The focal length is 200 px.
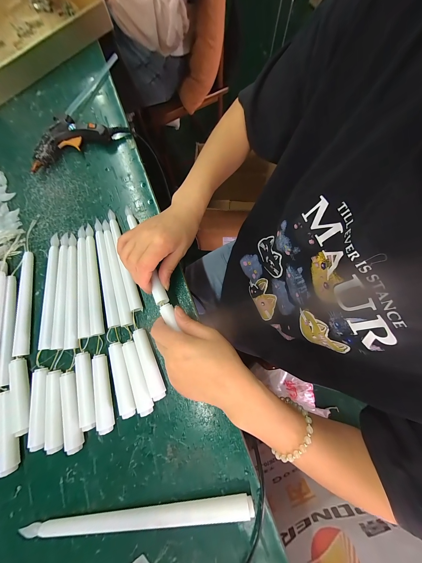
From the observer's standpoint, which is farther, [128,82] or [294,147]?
[128,82]

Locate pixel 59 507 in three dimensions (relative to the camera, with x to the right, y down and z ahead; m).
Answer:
(-0.172, 0.257, 0.224)

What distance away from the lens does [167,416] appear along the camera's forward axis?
247mm

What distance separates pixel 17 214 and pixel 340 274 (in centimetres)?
47.0

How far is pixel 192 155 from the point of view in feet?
5.574

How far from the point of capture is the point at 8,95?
37.2 cm

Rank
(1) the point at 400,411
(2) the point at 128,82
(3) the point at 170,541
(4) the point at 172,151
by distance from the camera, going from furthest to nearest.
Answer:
(4) the point at 172,151 → (2) the point at 128,82 → (3) the point at 170,541 → (1) the point at 400,411

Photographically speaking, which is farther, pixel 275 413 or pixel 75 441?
pixel 75 441

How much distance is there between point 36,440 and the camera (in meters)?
0.227

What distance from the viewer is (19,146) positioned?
1.170 ft

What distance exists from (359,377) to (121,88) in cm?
108.6

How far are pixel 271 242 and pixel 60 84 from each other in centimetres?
52.1

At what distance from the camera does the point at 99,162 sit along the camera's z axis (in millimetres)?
343

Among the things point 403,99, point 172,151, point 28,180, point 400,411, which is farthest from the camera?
point 172,151

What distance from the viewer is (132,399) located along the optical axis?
24.0 cm

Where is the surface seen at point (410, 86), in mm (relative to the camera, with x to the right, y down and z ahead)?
(138, -135, 137)

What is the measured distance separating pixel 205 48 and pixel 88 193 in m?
0.785

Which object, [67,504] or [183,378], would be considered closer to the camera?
[183,378]

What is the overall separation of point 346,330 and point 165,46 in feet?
2.793

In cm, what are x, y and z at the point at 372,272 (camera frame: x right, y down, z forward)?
(14.5, -0.9, 17.7)

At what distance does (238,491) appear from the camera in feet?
0.743

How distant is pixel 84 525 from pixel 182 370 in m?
0.206

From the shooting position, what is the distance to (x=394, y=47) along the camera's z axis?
0.141m
